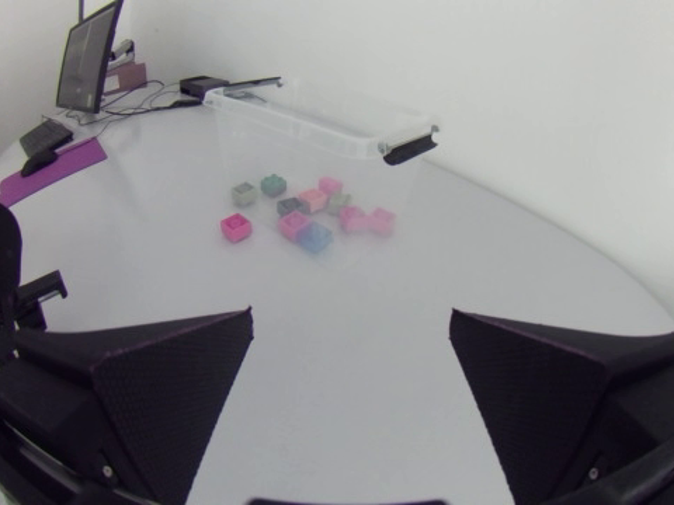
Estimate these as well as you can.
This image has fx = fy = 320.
Prompt: Tell me the depth offset from pixel <208, 312> to pixel <295, 51>. (in millimetres) A rough figure will do.
Response: 476

Prompt: What's the camera depth reading for pixel <406, 246> (millimetres)? A rough figure will do.
Response: 441

Prompt: What's the camera's distance to pixel <298, 246> (millimetres)? A rough figure will do.
Response: 421

Prompt: Depth reading at pixel <510, 129> (millimetres)? A rough figure will do.
Response: 533

Prompt: Please give distance of pixel <82, 244> from pixel <510, 129>. (in millimetres) A rough figure will do.
Response: 786

Prompt: distance camera pixel <82, 244>
(in millimetres) A rough figure will do.
Response: 373

Prompt: Where along the depth axis is pixel <582, 226>, counting from the camera (millimetres)? A rough figure will do.
Response: 506

Prompt: what is distance between pixel <582, 226> and pixel <208, 312>
(in millimetres) A rough figure will do.
Response: 668

